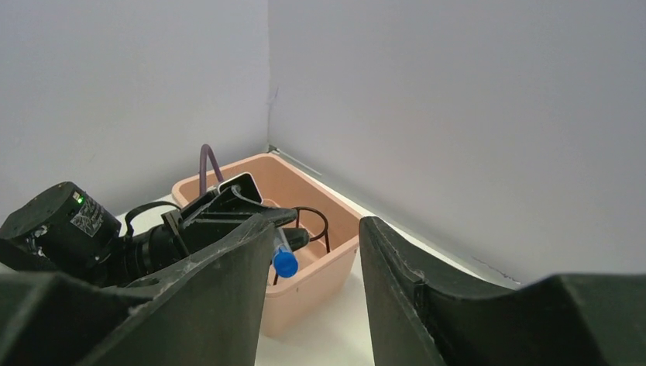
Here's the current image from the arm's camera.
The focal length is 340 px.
Compare point (420, 155) with point (616, 244): which one is closer to the camera?
Point (616, 244) is closest.

Distance of point (254, 30) from the lens, in millimeters? Roughly is fine.
About 789 millimetres from the camera.

Kindly provide the distance between point (135, 164) and point (242, 343). Report lengths in millimeters. Roughly is fine.
718 millimetres

